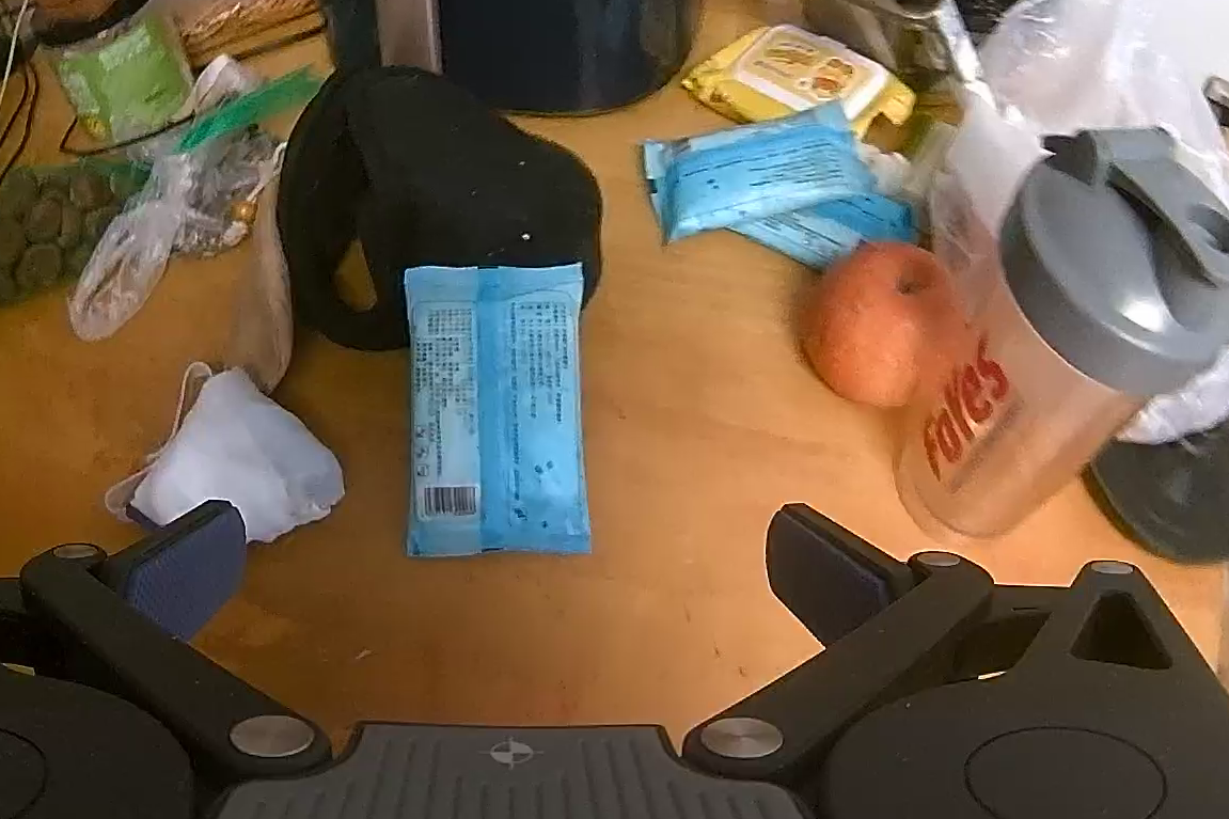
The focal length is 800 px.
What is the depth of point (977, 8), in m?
0.38
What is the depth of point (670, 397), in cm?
36.6
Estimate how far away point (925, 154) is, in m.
0.42
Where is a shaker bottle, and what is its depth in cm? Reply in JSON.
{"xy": [1076, 344], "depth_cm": 18.9}
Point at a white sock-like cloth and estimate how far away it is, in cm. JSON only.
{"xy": [249, 467], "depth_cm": 31.7}
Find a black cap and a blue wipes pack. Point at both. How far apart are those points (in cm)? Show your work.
Black cap: at (430, 205), depth ~ 33.5 cm
Blue wipes pack: at (500, 419), depth ~ 33.1 cm
Gap across the image ~ 9.4 cm
Depth gap = 33.5 - 33.1 = 0.4 cm
Straight-line distance = sqrt(gap across the image**2 + depth gap**2) = sqrt(9.4**2 + 0.4**2) = 9.4 cm
